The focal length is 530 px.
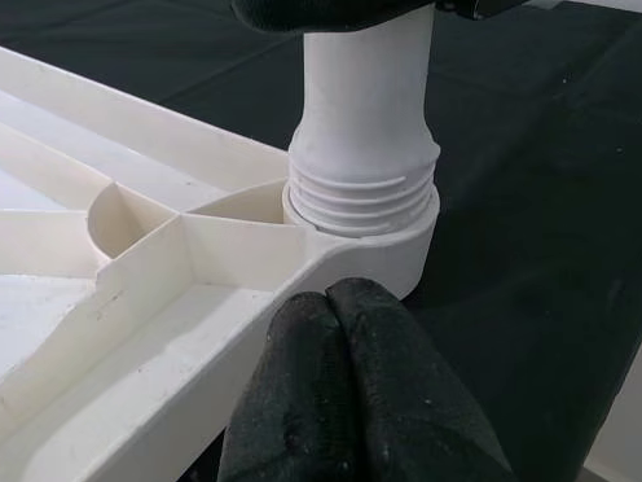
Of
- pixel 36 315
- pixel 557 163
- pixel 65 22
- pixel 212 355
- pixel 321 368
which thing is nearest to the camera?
pixel 321 368

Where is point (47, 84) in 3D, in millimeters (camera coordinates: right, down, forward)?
(-170, -97, 320)

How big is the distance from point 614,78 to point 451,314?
0.780ft

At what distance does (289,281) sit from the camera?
0.535 ft

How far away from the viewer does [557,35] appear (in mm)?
406

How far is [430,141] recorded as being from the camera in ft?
0.601

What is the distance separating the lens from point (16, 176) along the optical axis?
271mm

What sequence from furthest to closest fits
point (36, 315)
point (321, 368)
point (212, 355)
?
point (36, 315) → point (212, 355) → point (321, 368)

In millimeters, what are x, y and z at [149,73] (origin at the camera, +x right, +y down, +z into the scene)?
(-126, -123, 384)

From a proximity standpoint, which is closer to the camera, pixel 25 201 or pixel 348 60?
pixel 348 60

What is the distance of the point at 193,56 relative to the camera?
40.8 cm

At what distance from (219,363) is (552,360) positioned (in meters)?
0.121

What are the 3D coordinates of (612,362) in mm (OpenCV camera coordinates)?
(106, 44, 195)

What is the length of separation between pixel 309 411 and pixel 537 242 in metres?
0.202

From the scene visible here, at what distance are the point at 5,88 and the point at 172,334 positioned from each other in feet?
0.884

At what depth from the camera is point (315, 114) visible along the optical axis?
0.174 metres

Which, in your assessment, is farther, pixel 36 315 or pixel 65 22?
pixel 65 22

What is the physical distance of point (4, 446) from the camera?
15.7 centimetres

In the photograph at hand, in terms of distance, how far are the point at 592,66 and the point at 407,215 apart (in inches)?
10.11

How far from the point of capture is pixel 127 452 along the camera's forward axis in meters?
0.126

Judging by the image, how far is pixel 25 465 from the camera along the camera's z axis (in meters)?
0.152

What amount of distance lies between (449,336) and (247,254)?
8.3cm

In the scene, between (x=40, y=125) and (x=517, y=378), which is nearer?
(x=517, y=378)
